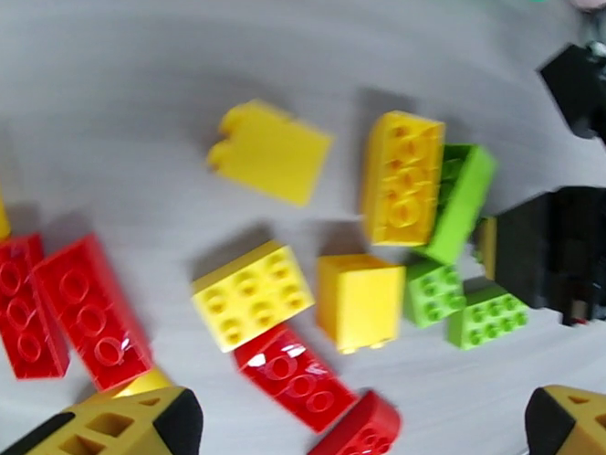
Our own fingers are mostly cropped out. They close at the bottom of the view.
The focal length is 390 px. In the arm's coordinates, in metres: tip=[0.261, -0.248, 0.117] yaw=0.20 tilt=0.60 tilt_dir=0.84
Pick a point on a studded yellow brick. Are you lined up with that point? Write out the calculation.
Studded yellow brick: pixel (248, 295)
Where the gripper would land if lowered vertically: (259, 320)
Gap right in the picture ~ -0.004 m
Gap up in the picture ~ 0.012 m
Picture right, in the arm's axes = (cos(yaw), sin(yaw)) = (cos(0.20), sin(0.20)) = (0.980, 0.199)
Picture up, in the arm's axes = (-sin(yaw), cos(yaw)) = (-0.199, 0.980)
Move = gap right * picture right + gap up * picture up = -0.004 * (0.980, 0.199) + 0.012 * (-0.199, 0.980) = (-0.006, 0.011) m
Goal = tip + move = (0.261, -0.248) + (-0.006, 0.011) = (0.255, -0.237) m
Distance to move = sqrt((-0.006)**2 + 0.011**2) = 0.013 m
Lined up (within 0.02 m)? 0.013 < 0.02, so yes
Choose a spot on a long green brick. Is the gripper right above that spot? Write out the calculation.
Long green brick: pixel (458, 202)
Where the gripper would land if lowered vertically: (259, 320)
Gap right in the picture ~ 0.102 m
Gap up in the picture ~ 0.052 m
Picture right, in the arm's axes = (cos(yaw), sin(yaw)) = (cos(0.20), sin(0.20)) = (0.980, 0.199)
Picture up, in the arm's axes = (-sin(yaw), cos(yaw)) = (-0.199, 0.980)
Move = gap right * picture right + gap up * picture up = 0.102 * (0.980, 0.199) + 0.052 * (-0.199, 0.980) = (0.090, 0.071) m
Goal = tip + move = (0.261, -0.248) + (0.090, 0.071) = (0.351, -0.177) m
Distance to move = sqrt(0.090**2 + 0.071**2) = 0.115 m
Lined up (within 0.02 m)? 0.115 >= 0.02, so no
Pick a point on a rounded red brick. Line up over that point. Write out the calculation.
Rounded red brick: pixel (359, 434)
Where the gripper would land if lowered vertically: (259, 320)
Gap right in the picture ~ 0.054 m
Gap up in the picture ~ -0.083 m
Picture right, in the arm's axes = (cos(yaw), sin(yaw)) = (cos(0.20), sin(0.20)) = (0.980, 0.199)
Picture up, in the arm's axes = (-sin(yaw), cos(yaw)) = (-0.199, 0.980)
Move = gap right * picture right + gap up * picture up = 0.054 * (0.980, 0.199) + (-0.083) * (-0.199, 0.980) = (0.069, -0.071) m
Goal = tip + move = (0.261, -0.248) + (0.069, -0.071) = (0.330, -0.319) m
Distance to move = sqrt(0.069**2 + (-0.071)**2) = 0.099 m
Lined up before moving (within 0.02 m)? 0.099 >= 0.02, so no
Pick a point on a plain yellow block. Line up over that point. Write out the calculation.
Plain yellow block: pixel (359, 301)
Where the gripper would land if lowered vertically: (259, 320)
Gap right in the picture ~ 0.045 m
Gap up in the picture ~ 0.006 m
Picture right, in the arm's axes = (cos(yaw), sin(yaw)) = (cos(0.20), sin(0.20)) = (0.980, 0.199)
Picture up, in the arm's axes = (-sin(yaw), cos(yaw)) = (-0.199, 0.980)
Move = gap right * picture right + gap up * picture up = 0.045 * (0.980, 0.199) + 0.006 * (-0.199, 0.980) = (0.043, 0.015) m
Goal = tip + move = (0.261, -0.248) + (0.043, 0.015) = (0.304, -0.233) m
Distance to move = sqrt(0.043**2 + 0.015**2) = 0.046 m
Lined up before moving (within 0.02 m)? 0.046 >= 0.02, so no
